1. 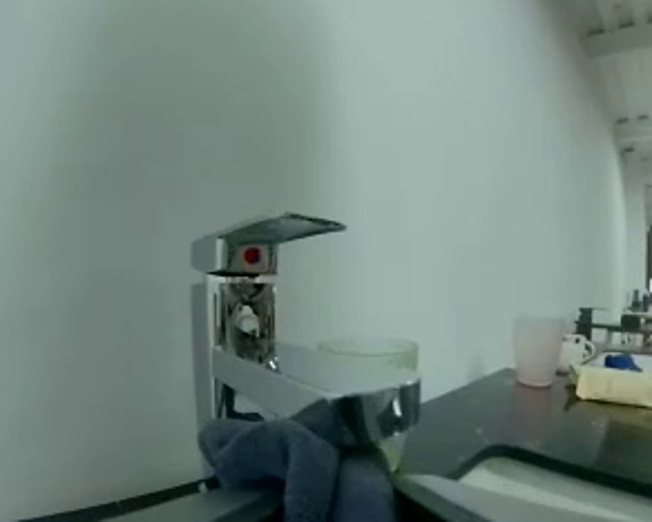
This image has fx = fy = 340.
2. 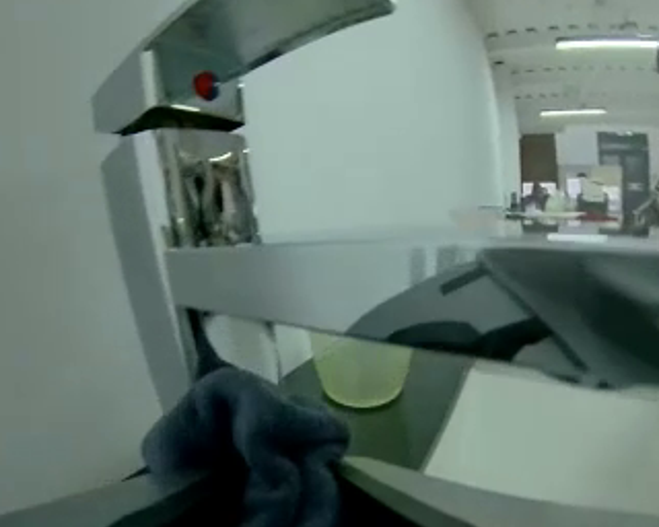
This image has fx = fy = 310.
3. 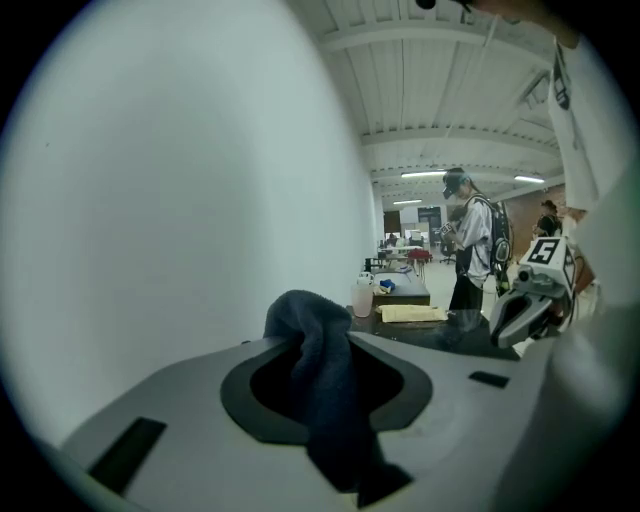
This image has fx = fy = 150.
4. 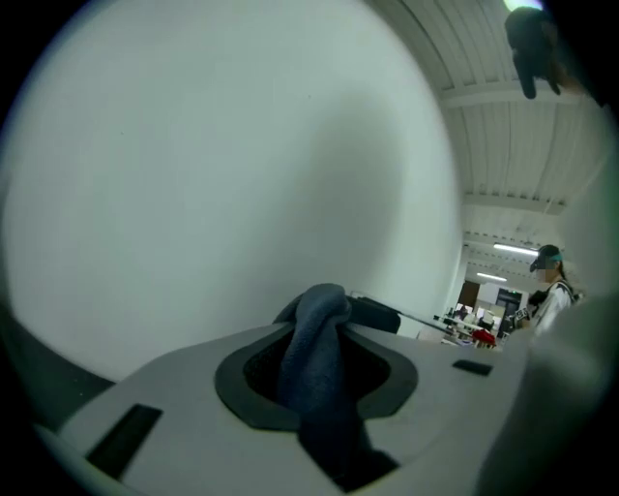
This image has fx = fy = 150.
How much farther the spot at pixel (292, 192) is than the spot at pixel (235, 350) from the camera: 0.071 m.
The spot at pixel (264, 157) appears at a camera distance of 0.111 m.
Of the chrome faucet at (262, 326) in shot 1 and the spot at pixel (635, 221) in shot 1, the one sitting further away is the spot at pixel (635, 221) in shot 1.
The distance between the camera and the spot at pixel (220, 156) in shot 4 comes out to 0.092 m.
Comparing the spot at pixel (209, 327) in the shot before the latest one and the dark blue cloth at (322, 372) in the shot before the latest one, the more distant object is the spot at pixel (209, 327) in the shot before the latest one.
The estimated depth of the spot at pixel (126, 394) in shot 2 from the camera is 0.130 m.
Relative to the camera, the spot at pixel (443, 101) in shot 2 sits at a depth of 0.806 m.
